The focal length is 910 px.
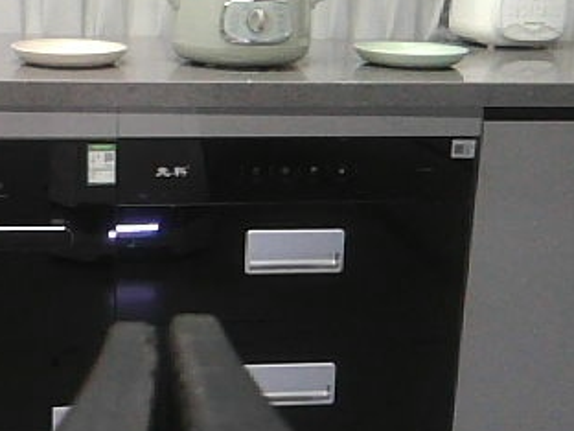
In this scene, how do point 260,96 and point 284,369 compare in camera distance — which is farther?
point 284,369

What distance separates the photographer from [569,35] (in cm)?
218.9

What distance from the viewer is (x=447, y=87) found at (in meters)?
1.48

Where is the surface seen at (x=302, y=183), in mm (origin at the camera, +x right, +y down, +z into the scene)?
(26, -52, 1477)

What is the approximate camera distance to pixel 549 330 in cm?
166.8

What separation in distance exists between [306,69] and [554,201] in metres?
0.46

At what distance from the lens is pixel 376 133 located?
148.1 centimetres

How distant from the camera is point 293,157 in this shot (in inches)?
57.48

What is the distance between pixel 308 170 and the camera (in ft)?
4.83

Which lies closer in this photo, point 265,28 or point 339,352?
point 265,28

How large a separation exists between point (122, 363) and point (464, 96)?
143.2cm

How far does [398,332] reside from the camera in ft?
5.26

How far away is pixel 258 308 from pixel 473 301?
1.210 ft

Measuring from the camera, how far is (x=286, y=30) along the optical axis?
1.49 meters

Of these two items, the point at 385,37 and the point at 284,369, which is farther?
the point at 385,37

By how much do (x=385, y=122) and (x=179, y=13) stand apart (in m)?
0.39

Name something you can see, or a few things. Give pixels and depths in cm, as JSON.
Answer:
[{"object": "cream plate", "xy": [67, 52], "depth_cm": 154.6}, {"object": "grey-green pot", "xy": [240, 24], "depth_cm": 145.9}, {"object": "pale green plate", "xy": [414, 54], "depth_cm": 159.3}]

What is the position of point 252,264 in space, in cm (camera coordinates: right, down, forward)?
(-5.4, 7.9, 149.9)
